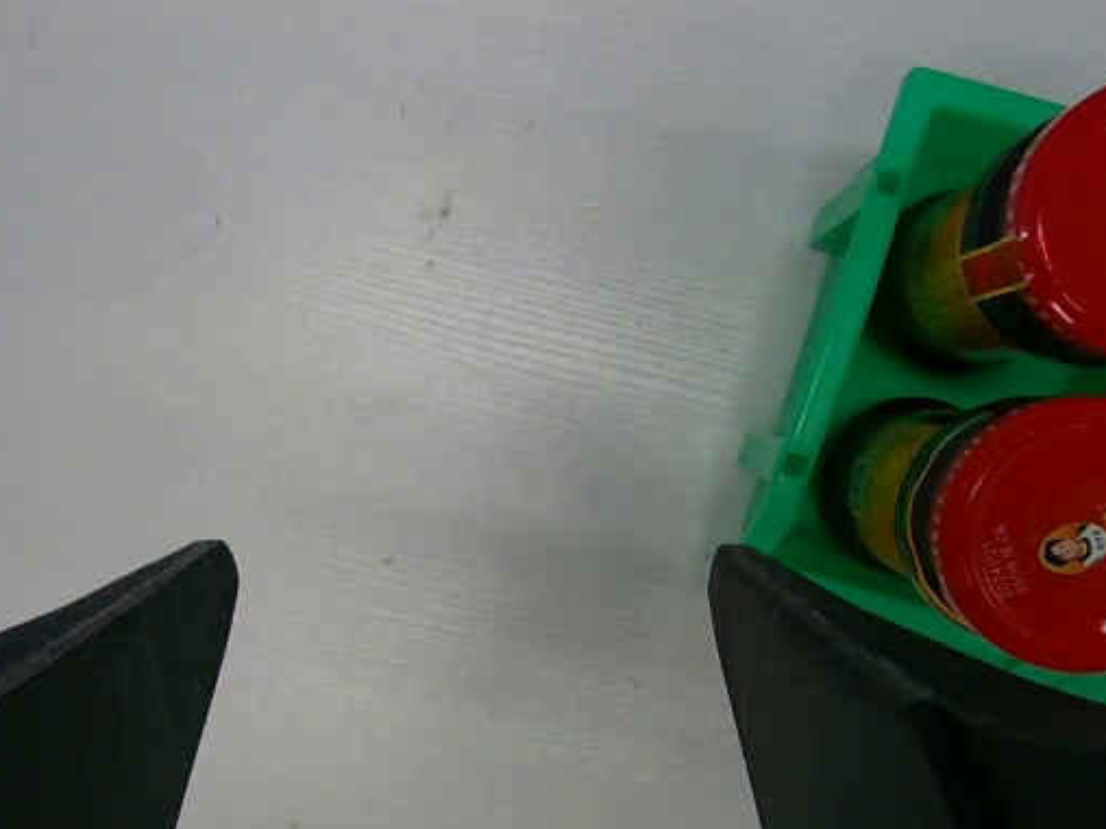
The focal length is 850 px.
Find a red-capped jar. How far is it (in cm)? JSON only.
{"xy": [1046, 521], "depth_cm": 19.6}
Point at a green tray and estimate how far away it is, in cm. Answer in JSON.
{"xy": [950, 122], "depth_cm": 25.3}
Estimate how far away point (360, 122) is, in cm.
34.6
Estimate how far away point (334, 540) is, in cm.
35.8
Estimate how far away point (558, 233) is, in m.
0.34
